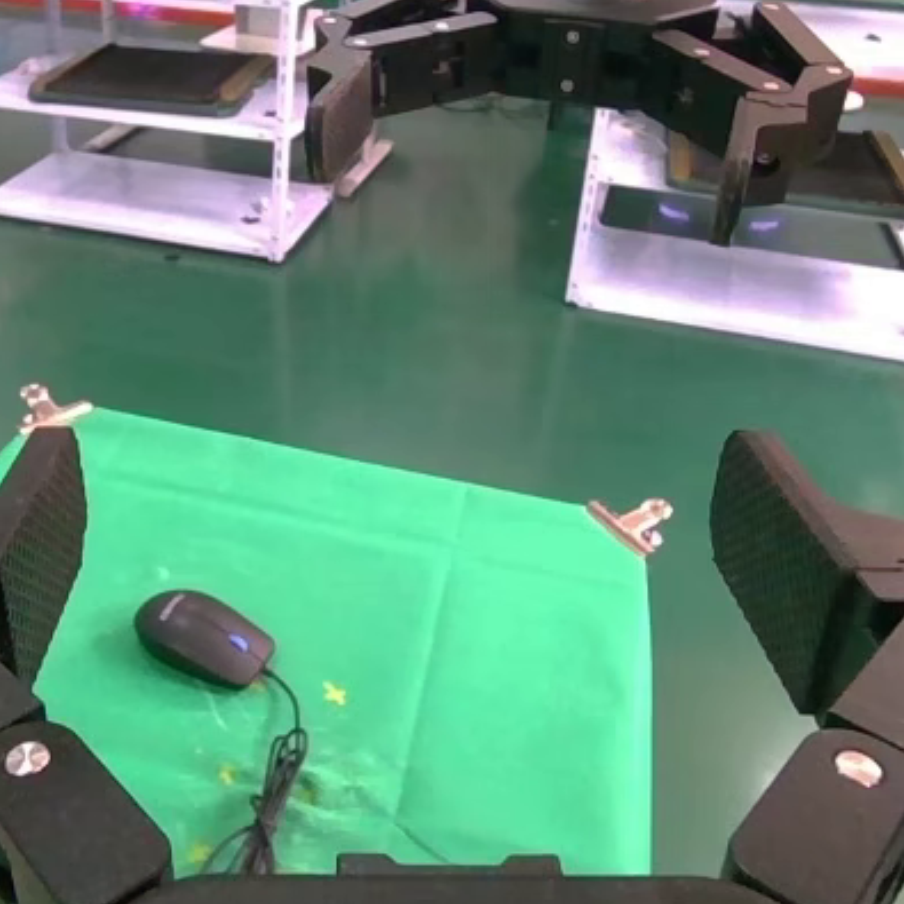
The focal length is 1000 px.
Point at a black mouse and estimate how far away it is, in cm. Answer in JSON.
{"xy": [195, 632], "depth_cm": 70.1}
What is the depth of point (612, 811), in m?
0.639
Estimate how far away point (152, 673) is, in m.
0.710
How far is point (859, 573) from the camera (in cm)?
11.7
